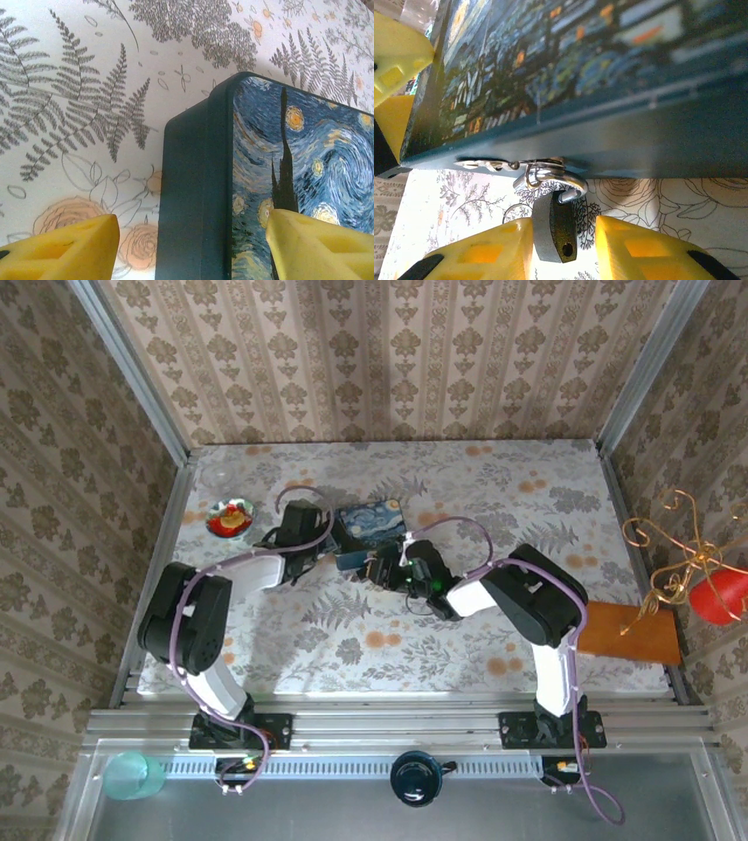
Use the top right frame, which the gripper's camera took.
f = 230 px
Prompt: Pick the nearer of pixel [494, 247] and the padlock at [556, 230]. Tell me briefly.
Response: The closer one is pixel [494, 247].

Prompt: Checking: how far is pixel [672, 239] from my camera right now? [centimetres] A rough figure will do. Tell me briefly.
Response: The camera is 7 centimeters from pixel [672, 239].

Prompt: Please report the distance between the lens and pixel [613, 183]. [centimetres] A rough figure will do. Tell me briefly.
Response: Somewhere near 11 centimeters.

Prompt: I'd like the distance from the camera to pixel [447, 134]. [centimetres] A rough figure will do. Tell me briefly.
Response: Pixel [447, 134] sits about 8 centimeters away.

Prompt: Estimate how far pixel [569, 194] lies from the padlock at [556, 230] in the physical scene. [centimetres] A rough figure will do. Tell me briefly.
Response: Somewhere around 2 centimeters.

